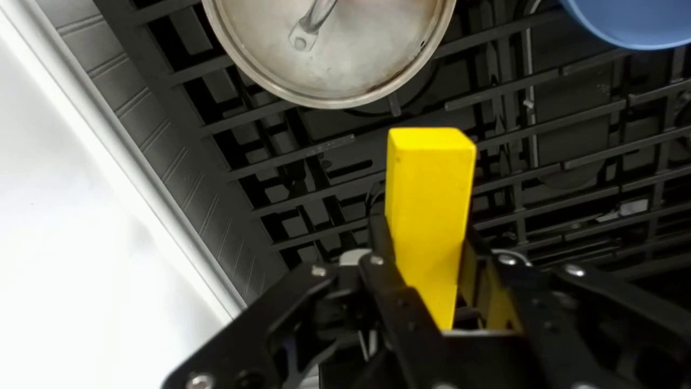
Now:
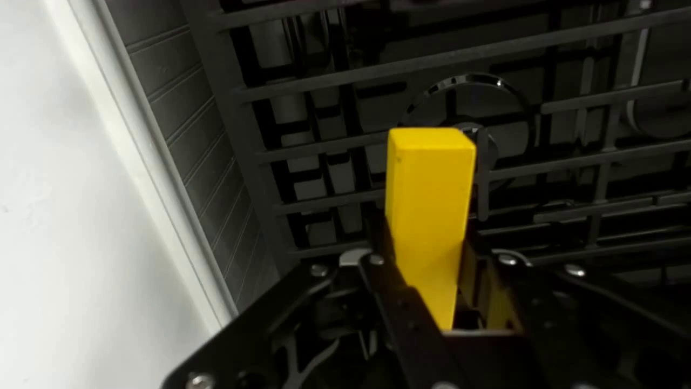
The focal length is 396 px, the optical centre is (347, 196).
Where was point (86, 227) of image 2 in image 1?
[160, 318]
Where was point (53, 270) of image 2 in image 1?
[147, 354]
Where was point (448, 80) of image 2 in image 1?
hidden
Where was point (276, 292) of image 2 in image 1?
on the gripper
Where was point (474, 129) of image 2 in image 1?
hidden
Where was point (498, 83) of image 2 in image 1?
hidden
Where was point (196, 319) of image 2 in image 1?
hidden
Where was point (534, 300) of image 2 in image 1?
on the gripper
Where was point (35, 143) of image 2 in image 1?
[122, 275]
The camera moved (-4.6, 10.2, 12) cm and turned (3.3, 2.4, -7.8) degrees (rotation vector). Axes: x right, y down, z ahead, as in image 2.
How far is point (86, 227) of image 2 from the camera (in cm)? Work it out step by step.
Match in image 1: (160, 318)
Lens distortion: small
Corrected for the turn = (160, 318) rotated by (-3.3, -2.4, 7.8) degrees = (119, 317)
Shift in y = 317 - 227 = 90 px
Pixels from centre = 317 - 196 = 121 px
Depth = (focal length × move down - pixels from centre × move ahead) / shift = (396 × 10.2 - 121 × 12) / 90 = (4039.2 - 1452) / 90 = 2587.2 / 90 = 28.7 cm
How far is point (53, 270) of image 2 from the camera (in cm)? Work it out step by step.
Match in image 1: (147, 354)
Lens distortion: small
Corrected for the turn = (147, 354) rotated by (-3.3, -2.4, 7.8) degrees = (98, 354)
Shift in y = 354 - 270 = 84 px
Pixels from centre = 354 - 196 = 158 px
Depth = (focal length × move down - pixels from centre × move ahead) / shift = (396 × 10.2 - 158 × 12) / 84 = (4039.2 - 1896) / 84 = 2143.2 / 84 = 25.5 cm
